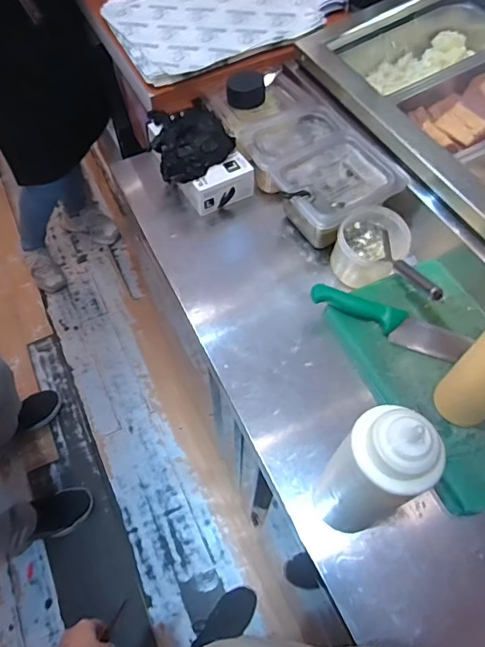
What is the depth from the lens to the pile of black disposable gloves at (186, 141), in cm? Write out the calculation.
Edge pixels: (159, 170), (234, 138)
Actual size across the view ≈ 14.8 cm
Apparent size = √((234 − 159)² + (170 − 138)²) = 82 px
Focal length ≈ 470 px
Distance = focal length × actual size / apparent size = 470 × 14.8 / 82 = 84.8 cm
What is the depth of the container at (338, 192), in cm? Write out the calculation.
Edge pixels: (290, 222), (382, 152)
Actual size across the view ≈ 19.3 cm
Apparent size = √((382 − 290)² + (222 − 152)²) = 116 px
Distance = focal length × actual size / apparent size = 470 × 19.3 / 116 = 78.2 cm
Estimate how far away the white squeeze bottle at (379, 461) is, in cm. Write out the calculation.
Edge pixels: (314, 506), (434, 426)
Actual size across the view ≈ 14.6 cm
Apparent size = √((434 − 314)² + (506 − 426)²) = 144 px
Distance = focal length × actual size / apparent size = 470 × 14.6 / 144 = 47.7 cm
